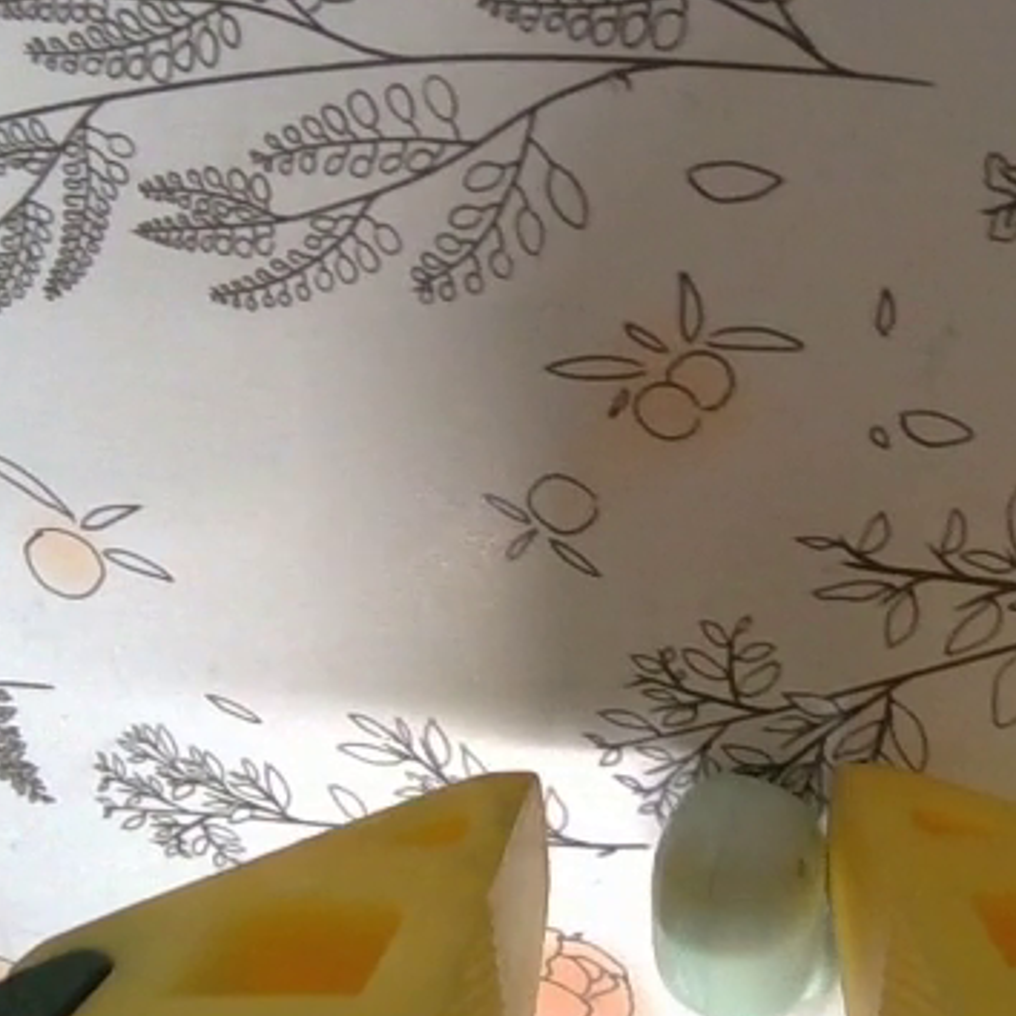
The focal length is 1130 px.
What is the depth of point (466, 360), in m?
0.09
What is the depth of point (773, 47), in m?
0.08
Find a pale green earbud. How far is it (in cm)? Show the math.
Position in the image: (739, 865)
Edge pixels: (652, 901), (825, 901)
Apparent size = 825 - 652 = 173 px
Real size ≈ 1.4 cm
Depth = focal length · real size / apparent size = 1130 · 1.4 / 173 = 9.1 cm
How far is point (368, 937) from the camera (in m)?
0.07
